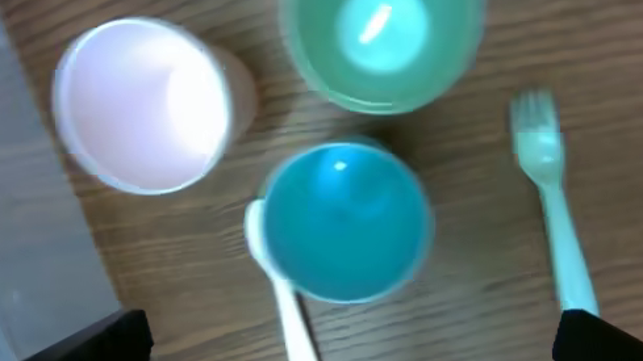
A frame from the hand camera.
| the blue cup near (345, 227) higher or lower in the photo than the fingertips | higher |
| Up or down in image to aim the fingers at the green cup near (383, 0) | up |
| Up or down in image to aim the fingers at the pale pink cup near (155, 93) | up |
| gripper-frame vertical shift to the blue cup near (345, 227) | down 4 centimeters |
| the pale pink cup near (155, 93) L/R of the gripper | left |
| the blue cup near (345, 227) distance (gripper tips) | 11 centimeters |
